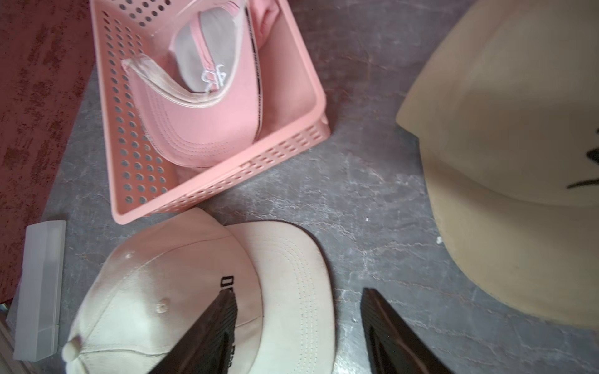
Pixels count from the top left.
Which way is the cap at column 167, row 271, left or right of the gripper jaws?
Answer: Left.
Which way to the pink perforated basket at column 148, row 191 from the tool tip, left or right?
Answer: Left.
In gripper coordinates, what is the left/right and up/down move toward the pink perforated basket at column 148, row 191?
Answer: 19.3 centimetres to the left / 4.3 centimetres down.
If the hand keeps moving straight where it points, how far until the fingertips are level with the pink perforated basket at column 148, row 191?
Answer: 17.5 centimetres.
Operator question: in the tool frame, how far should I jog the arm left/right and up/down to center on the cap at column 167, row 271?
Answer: 11.4 centimetres to the left / 5.9 centimetres down.
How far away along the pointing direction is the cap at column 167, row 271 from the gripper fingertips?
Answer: 6.9 centimetres.
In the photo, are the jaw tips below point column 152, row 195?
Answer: Yes.
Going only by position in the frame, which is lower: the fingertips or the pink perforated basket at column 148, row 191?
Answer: The fingertips.
